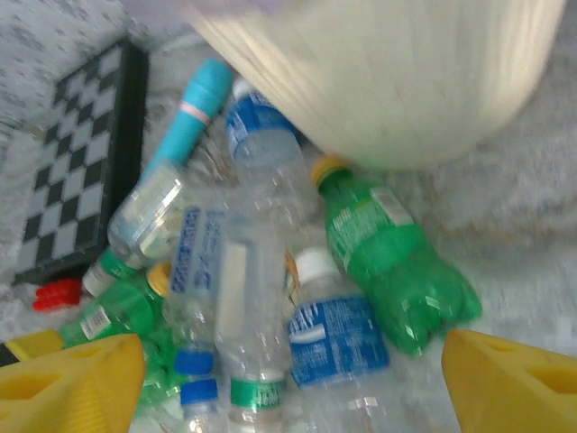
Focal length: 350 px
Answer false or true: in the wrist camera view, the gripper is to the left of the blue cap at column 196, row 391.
False.
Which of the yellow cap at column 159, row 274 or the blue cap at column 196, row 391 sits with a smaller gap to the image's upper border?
The yellow cap.
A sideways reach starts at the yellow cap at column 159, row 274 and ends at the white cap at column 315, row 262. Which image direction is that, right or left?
Right.
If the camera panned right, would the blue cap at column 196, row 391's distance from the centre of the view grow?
Yes.
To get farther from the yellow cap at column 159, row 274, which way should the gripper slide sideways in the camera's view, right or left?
Right.
